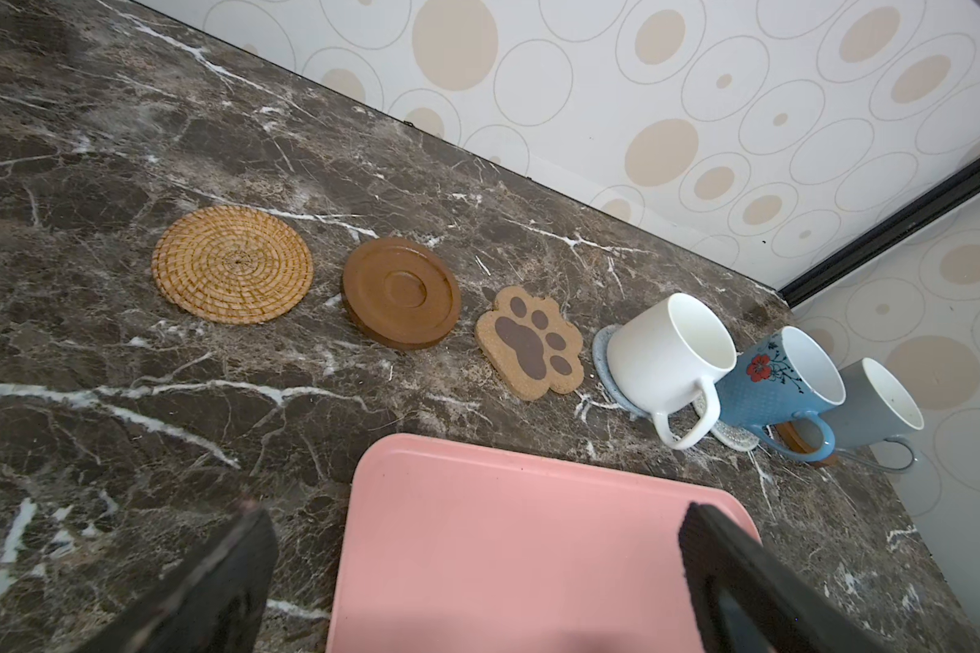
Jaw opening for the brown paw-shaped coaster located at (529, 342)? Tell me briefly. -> The brown paw-shaped coaster located at (529, 342) measures 11.2 cm across.
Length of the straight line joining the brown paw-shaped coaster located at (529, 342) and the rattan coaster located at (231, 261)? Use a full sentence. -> In the real scene, the brown paw-shaped coaster located at (529, 342) and the rattan coaster located at (231, 261) are separated by 26.3 cm, point to point.
